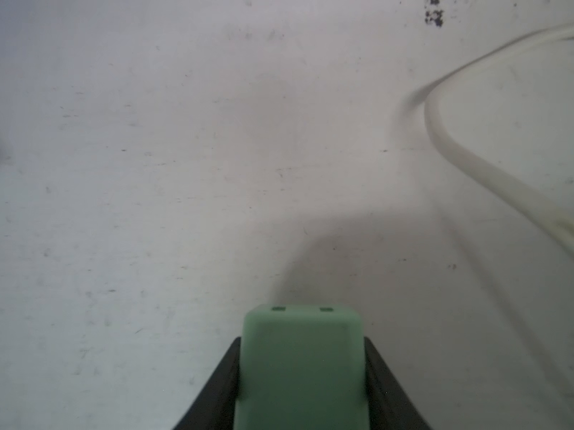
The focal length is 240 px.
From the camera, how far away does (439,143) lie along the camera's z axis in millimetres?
124

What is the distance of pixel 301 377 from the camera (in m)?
0.074

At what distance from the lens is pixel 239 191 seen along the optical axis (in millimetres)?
131

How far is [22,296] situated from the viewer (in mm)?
133

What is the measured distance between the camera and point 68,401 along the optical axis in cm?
12.0

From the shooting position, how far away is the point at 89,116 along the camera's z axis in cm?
15.2

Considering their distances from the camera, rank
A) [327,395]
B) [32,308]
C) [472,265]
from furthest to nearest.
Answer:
[32,308] → [472,265] → [327,395]

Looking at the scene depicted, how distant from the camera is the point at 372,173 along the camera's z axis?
0.125m

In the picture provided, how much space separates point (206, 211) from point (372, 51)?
130 millimetres

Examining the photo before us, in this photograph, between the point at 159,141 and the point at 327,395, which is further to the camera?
the point at 159,141

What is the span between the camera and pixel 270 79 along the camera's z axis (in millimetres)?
144

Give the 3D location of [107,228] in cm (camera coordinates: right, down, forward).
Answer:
(-9.5, 0.6, 13.6)

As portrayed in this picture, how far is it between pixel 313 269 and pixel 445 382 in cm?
7.3

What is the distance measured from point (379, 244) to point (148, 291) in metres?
0.117

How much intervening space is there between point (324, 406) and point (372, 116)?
12.6 cm

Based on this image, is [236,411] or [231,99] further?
[231,99]

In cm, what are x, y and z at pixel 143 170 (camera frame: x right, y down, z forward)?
(-8.0, -2.3, 14.0)
